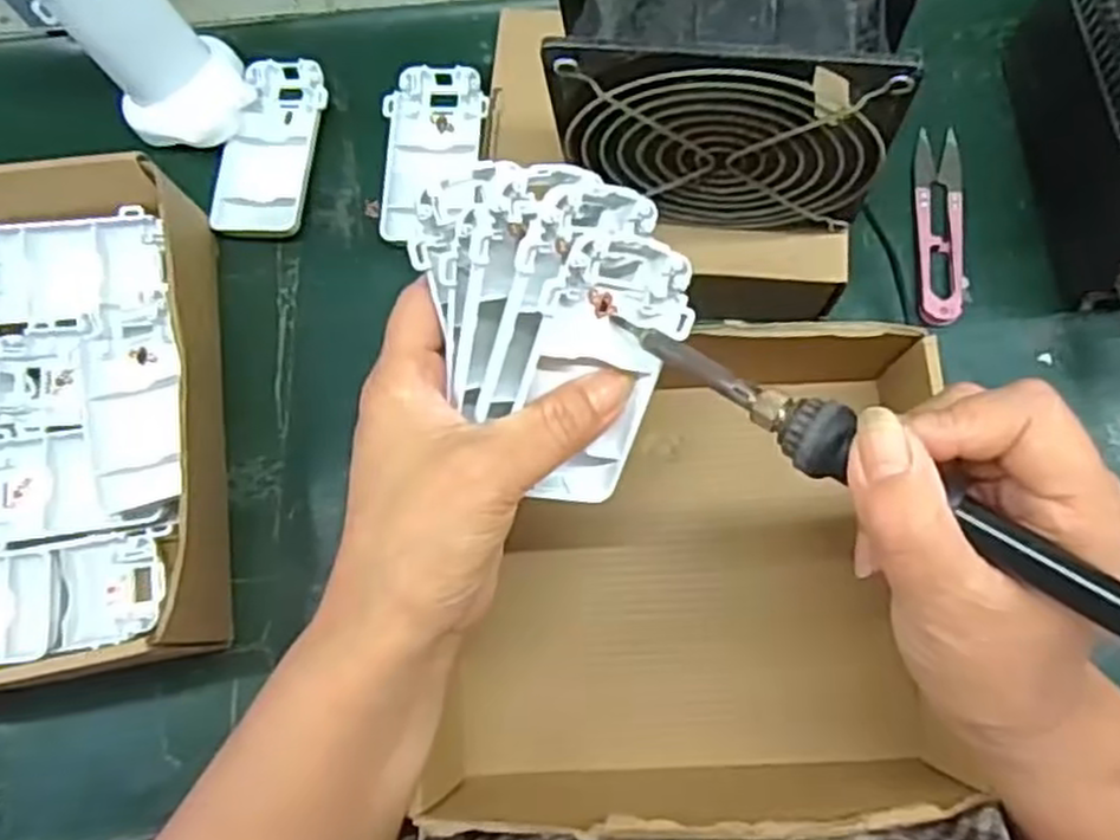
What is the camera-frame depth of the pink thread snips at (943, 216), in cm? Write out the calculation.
Edges: (924, 128), (931, 329)
Physical size across the line of sight ≈ 9.8 cm
Size in the image = √((931 - 924)² + (329 - 128)²) = 201 px
Focal length ≈ 890 px
Distance from the camera = focal length × physical size / size in the image = 890 × 9.8 / 201 = 43.4 cm
